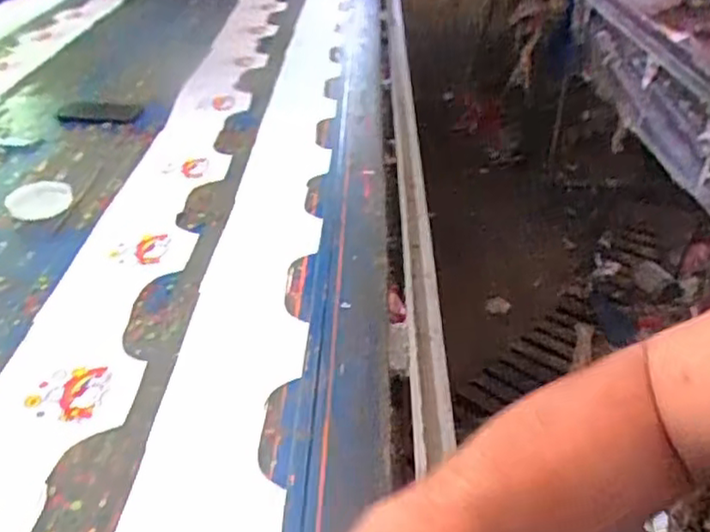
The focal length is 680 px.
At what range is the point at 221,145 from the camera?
1.347 m

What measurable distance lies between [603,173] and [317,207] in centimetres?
195.1

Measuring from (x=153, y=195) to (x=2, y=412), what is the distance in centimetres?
43.5

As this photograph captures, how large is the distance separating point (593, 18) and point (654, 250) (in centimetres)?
79.1

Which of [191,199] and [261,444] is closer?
[261,444]

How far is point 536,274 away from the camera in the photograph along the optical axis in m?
2.634

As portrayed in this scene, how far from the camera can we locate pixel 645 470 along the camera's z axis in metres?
0.393

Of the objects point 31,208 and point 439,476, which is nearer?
point 439,476

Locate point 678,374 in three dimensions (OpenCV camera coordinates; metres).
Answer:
(0.190, 0.064, 0.400)

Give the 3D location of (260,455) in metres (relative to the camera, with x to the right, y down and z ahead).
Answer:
(-0.088, 0.175, 0.629)

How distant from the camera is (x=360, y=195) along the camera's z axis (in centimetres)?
103.0

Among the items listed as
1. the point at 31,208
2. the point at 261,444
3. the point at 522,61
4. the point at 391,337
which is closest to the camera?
the point at 261,444

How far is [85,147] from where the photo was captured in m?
1.199

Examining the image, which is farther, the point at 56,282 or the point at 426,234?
the point at 426,234

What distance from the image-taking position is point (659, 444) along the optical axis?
0.395 metres

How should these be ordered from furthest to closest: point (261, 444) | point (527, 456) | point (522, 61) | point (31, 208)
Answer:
point (522, 61) > point (31, 208) > point (261, 444) > point (527, 456)

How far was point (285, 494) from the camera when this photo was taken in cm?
59.3

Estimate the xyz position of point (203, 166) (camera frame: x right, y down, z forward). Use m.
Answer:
(-0.246, -0.161, 1.104)

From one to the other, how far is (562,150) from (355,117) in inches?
52.94

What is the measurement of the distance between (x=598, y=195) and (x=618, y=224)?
14.18 inches

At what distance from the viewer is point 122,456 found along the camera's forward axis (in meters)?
0.621

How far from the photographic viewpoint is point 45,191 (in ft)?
3.370

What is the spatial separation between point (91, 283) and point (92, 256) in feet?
0.172
